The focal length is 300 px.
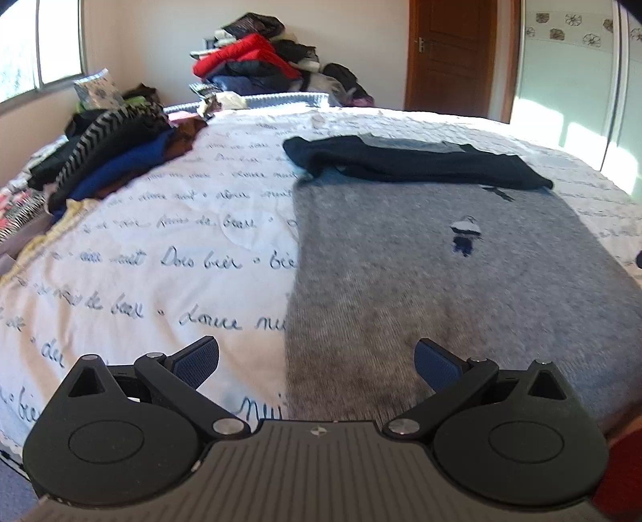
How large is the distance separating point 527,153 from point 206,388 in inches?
31.66

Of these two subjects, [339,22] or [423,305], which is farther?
[339,22]

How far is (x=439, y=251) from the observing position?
0.855 ft

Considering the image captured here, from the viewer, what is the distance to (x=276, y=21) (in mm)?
1556

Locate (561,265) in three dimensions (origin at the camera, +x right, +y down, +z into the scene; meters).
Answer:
(0.263, -0.005, 0.242)

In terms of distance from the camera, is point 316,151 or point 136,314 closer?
point 136,314

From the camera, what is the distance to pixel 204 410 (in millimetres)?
66

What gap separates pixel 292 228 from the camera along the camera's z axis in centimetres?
28.7

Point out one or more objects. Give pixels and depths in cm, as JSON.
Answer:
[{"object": "small grey knit sweater", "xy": [433, 281], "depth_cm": 22.6}, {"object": "wooden door", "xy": [454, 52], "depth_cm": 197.2}, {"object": "red jacket", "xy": [249, 56], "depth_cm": 150.3}]

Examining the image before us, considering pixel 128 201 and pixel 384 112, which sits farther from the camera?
pixel 384 112

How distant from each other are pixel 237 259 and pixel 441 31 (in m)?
2.891

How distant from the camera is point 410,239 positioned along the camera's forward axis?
0.273 meters

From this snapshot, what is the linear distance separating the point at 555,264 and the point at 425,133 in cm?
47.5

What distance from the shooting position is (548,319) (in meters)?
0.186

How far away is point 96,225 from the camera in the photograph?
311 millimetres

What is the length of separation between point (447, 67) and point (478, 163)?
2.525 metres

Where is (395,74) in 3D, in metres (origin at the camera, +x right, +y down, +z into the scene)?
(0.703, -1.738, 2.200)

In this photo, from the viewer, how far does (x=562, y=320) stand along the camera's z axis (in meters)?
0.183
